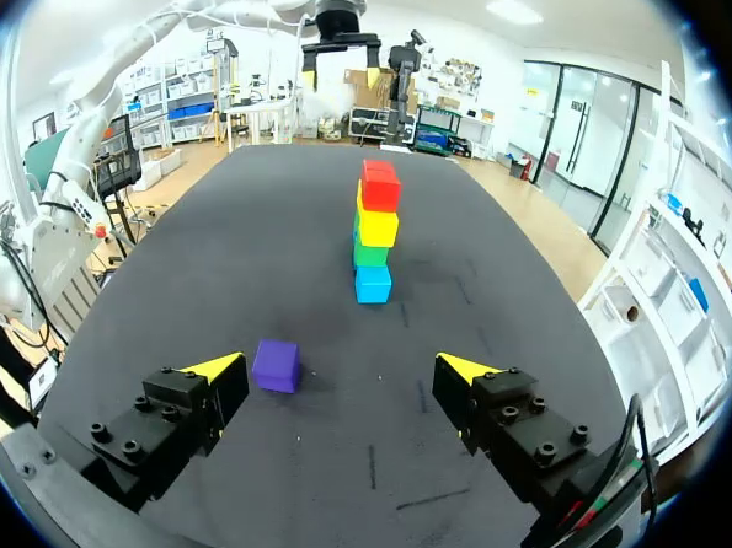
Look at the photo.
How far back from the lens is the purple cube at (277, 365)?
Roughly 17.2 centimeters from the viewpoint.

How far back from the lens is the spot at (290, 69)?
Roughly 290.8 centimeters from the viewpoint.

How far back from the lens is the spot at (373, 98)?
Roughly 319.2 centimeters from the viewpoint.

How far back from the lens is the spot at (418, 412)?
Roughly 18.8 centimeters from the viewpoint.

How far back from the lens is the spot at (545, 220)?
Roughly 258.6 centimeters from the viewpoint.

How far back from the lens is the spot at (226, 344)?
Roughly 20.7 centimeters from the viewpoint.

